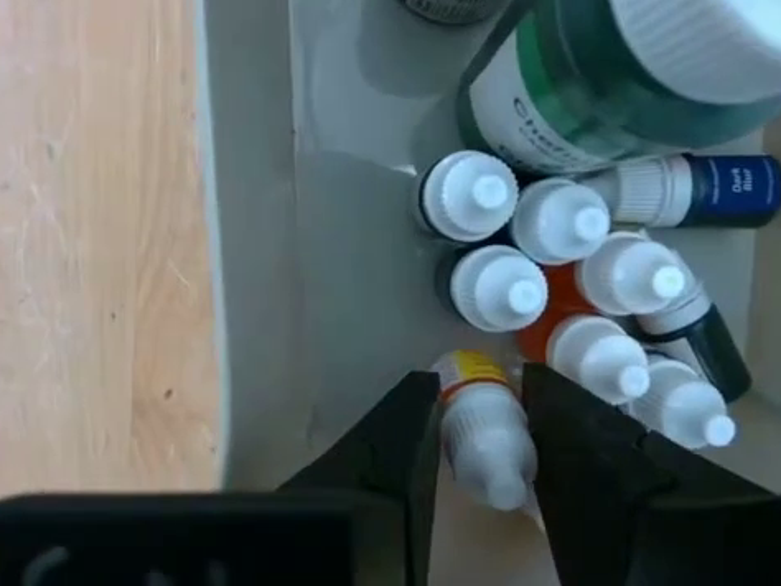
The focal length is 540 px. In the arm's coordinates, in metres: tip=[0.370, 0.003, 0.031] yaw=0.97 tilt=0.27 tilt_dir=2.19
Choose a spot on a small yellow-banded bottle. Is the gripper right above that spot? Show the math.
Small yellow-banded bottle: pixel (486, 425)
Going straight down, the gripper lands at: (480, 383)
Offset right in the image ~ -0.003 m
Offset up in the image ~ -0.001 m
Image right, in the arm's axes = (cos(yaw), sin(yaw)) = (cos(0.97), sin(0.97)) = (0.565, 0.825)
Image up, in the arm's axes = (-sin(yaw), cos(yaw)) = (-0.825, 0.565)
Move = offset right * image right + offset up * image up = -0.003 * (0.565, 0.825) + (-0.001) * (-0.825, 0.565) = (-0.001, -0.003) m
Goal = tip + move = (0.370, 0.003) + (-0.001, -0.003) = (0.369, 0.000) m
Distance to move = sqrt((-0.001)**2 + (-0.003)**2) = 0.003 m
Lined up (within 0.02 m)? 0.003 < 0.02, so yes
